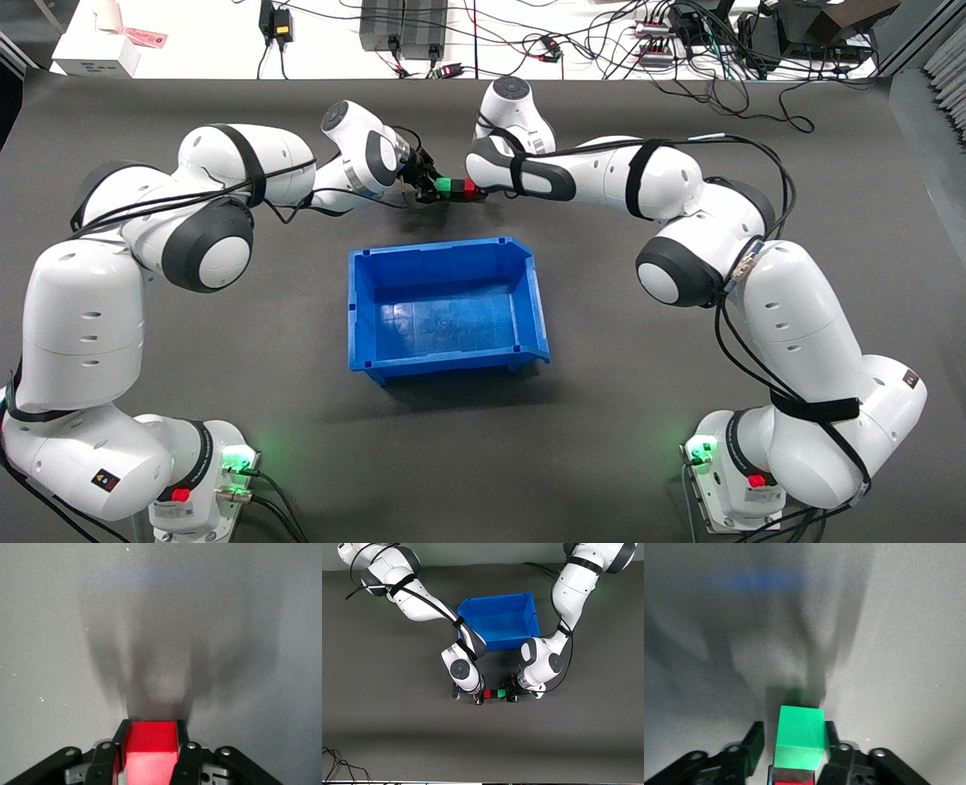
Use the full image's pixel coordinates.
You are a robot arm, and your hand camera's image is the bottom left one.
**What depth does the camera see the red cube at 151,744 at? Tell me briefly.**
Close to 0.132 metres.

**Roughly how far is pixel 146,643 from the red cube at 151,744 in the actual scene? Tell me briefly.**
That's roughly 0.070 metres.

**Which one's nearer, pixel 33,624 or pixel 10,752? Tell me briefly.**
Pixel 33,624 sits closer.

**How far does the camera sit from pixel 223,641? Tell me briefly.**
It's 0.139 metres away.

